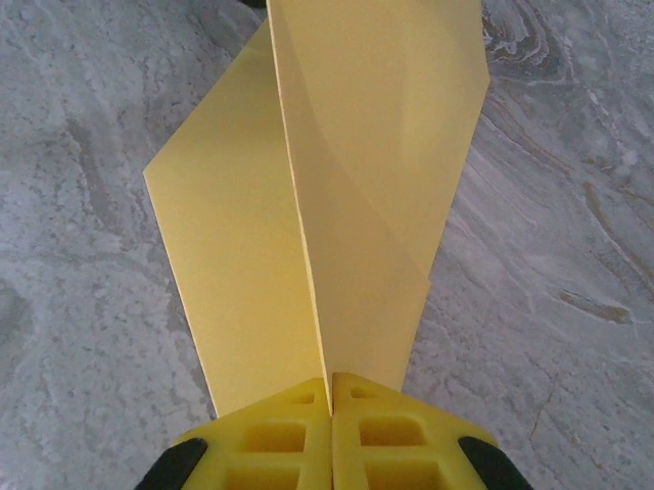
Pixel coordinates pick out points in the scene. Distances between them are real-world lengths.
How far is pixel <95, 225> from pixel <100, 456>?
6.2 centimetres or so.
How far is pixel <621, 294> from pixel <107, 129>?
17.9 centimetres or so.
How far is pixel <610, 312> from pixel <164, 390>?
13.7 centimetres or so.
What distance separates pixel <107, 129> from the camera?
13.1 centimetres, roughly.
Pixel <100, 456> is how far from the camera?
It's 9.3 centimetres away.
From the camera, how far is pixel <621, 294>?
That's 13.2 centimetres.
